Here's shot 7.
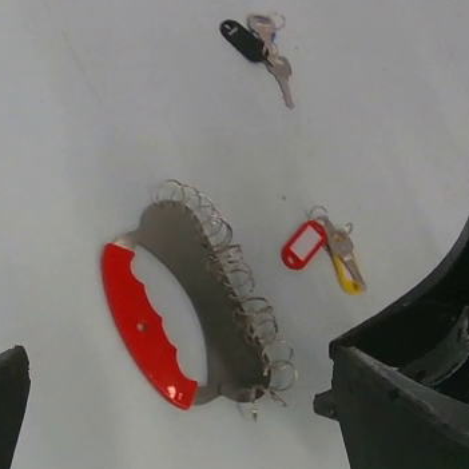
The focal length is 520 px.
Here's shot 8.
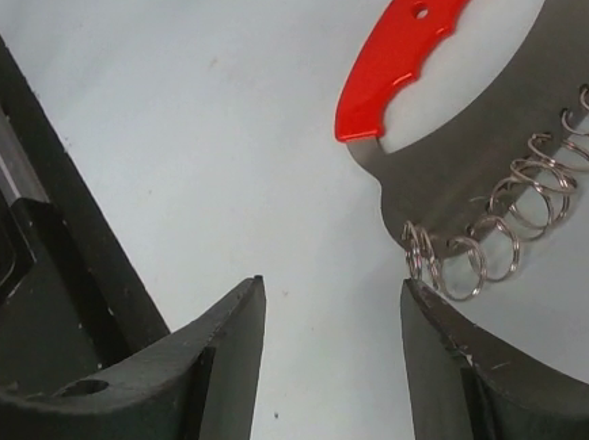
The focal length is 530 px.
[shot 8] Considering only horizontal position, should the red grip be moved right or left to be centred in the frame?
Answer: Left
